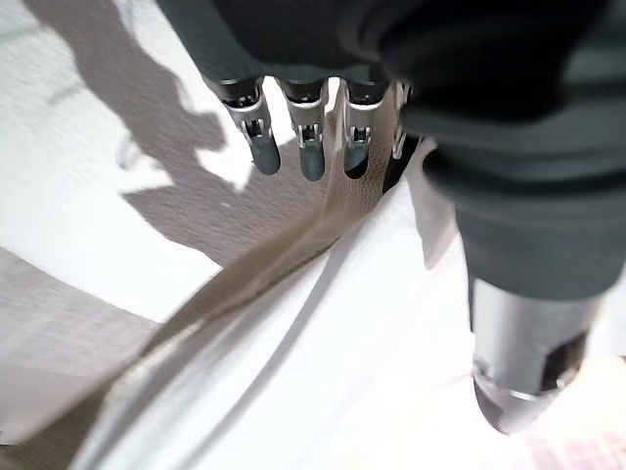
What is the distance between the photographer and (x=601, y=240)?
0.060 m

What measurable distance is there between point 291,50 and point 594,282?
0.084 metres

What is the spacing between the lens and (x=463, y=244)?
0.263 ft

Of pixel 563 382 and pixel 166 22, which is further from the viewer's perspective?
pixel 166 22

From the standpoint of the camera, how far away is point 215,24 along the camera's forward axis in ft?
0.225

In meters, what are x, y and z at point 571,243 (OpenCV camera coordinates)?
(0.050, -0.002, 0.061)

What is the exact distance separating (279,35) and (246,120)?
76 mm

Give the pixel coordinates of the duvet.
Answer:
[323, 371]

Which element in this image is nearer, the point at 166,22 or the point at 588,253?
the point at 588,253

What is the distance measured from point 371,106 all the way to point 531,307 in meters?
0.100

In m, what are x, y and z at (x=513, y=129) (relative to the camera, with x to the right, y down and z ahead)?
(0.030, -0.019, 0.048)

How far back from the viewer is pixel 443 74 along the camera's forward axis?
5.2 centimetres

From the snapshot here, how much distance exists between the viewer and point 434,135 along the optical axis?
0.194ft

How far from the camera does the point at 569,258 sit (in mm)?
63

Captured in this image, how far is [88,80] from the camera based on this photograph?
0.304 m

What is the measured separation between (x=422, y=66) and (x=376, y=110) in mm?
87

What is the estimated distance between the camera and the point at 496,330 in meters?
0.085
